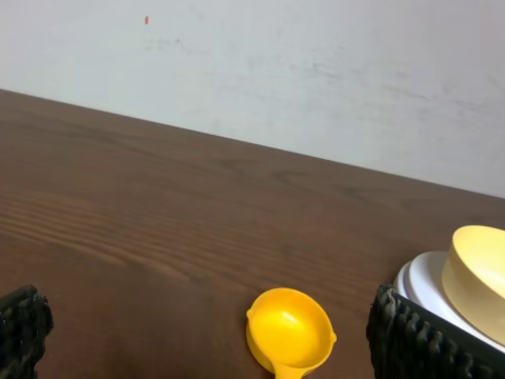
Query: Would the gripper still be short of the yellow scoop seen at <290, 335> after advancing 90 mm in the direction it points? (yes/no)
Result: yes
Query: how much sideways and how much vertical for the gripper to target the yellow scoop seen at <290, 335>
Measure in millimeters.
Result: Approximately 65 mm to the right and 160 mm down.
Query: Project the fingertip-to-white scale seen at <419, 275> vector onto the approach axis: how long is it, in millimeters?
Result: Approximately 177 mm.
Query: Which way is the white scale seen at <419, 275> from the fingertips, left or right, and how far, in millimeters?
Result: Roughly 191 mm to the right for the white scale seen at <419, 275>.
